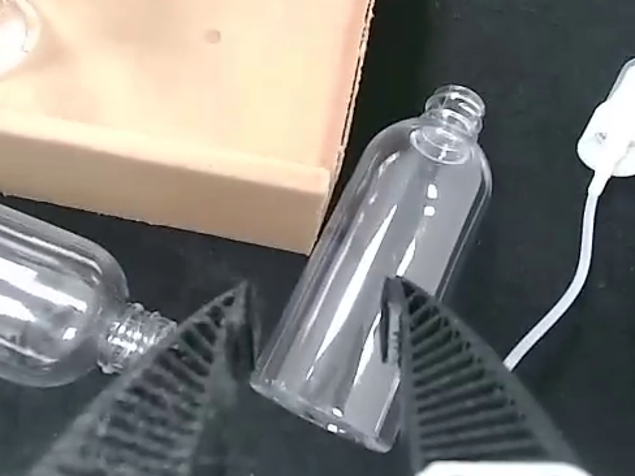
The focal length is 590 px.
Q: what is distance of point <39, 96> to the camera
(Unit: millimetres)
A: approximately 206 millimetres
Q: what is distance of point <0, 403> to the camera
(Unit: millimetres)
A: approximately 174 millimetres
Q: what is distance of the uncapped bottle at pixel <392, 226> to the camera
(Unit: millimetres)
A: approximately 163 millimetres
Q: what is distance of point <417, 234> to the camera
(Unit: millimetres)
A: approximately 163 millimetres
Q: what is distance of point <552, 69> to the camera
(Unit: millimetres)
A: approximately 223 millimetres
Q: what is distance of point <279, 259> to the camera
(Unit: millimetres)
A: approximately 192 millimetres
